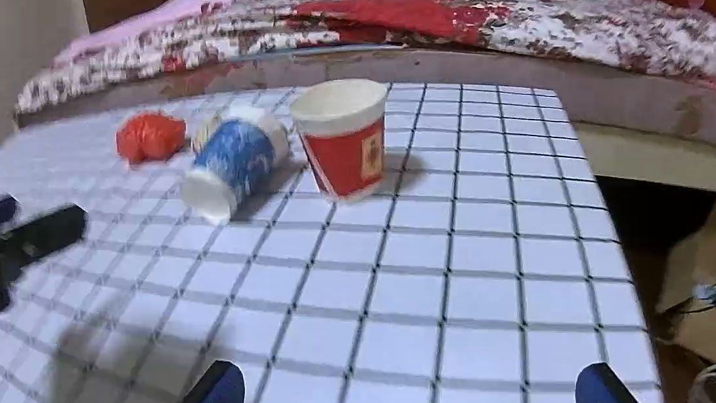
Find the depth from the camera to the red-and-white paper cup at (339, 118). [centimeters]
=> 25.1 cm, roughly.
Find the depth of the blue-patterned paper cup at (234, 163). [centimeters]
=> 28.3 cm, roughly.
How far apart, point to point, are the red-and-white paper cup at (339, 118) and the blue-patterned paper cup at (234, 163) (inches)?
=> 3.8 in
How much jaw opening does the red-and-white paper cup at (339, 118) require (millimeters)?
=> My estimate is 59 mm.
